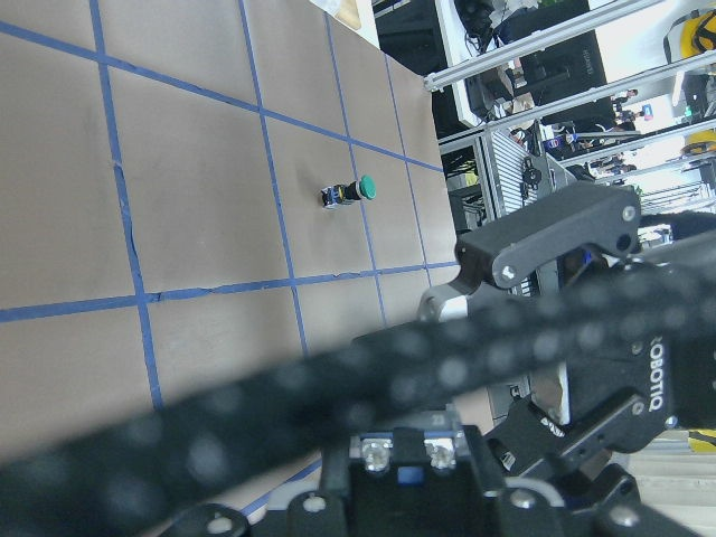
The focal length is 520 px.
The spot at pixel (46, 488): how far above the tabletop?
30.5 cm

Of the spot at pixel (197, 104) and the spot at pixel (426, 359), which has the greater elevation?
the spot at pixel (426, 359)

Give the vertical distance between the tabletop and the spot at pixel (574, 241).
40.6 cm

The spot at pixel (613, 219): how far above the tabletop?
41.8 cm

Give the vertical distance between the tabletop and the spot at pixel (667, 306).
42.8 cm

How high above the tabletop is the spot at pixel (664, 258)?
43.0 cm

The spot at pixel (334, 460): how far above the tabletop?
35.1 cm

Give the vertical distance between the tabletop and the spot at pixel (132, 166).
0.0 cm

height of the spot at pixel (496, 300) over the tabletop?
38.0 cm

